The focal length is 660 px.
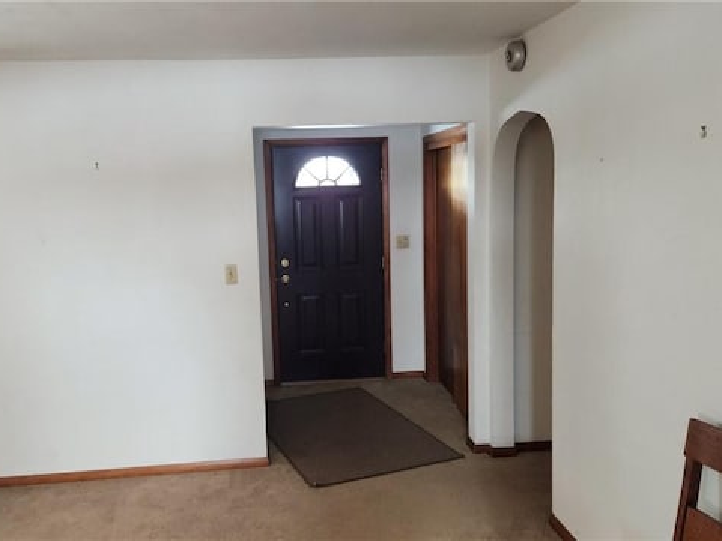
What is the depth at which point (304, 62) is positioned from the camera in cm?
334

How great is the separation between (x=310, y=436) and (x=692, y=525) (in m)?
2.48

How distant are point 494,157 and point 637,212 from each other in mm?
1342

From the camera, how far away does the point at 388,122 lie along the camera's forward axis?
11.4 feet

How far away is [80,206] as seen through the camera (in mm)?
3275

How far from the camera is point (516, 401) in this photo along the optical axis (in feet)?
12.4

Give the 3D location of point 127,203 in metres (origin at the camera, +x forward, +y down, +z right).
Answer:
(3.31, -0.35, -1.21)

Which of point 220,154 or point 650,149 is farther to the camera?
point 220,154

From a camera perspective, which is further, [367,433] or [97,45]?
[367,433]

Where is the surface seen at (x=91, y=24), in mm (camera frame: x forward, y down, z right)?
(2476, -953, -1046)

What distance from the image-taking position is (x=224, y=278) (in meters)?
3.44

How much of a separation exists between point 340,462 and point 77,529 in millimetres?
1386

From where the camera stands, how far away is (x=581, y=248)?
2590 millimetres

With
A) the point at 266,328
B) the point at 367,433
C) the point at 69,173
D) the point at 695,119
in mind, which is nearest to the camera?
the point at 695,119

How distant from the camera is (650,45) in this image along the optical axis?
206cm

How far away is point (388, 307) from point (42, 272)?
2573 millimetres

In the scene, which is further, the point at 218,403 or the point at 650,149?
the point at 218,403

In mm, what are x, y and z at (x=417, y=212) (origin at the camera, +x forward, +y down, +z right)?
(4947, -433, 417)

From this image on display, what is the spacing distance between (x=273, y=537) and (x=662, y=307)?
1.88m

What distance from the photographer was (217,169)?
336 centimetres

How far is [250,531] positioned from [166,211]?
1627 millimetres

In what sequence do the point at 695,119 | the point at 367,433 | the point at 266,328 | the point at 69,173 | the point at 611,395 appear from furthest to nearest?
the point at 266,328
the point at 367,433
the point at 69,173
the point at 611,395
the point at 695,119

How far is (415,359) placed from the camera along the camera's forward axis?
517cm
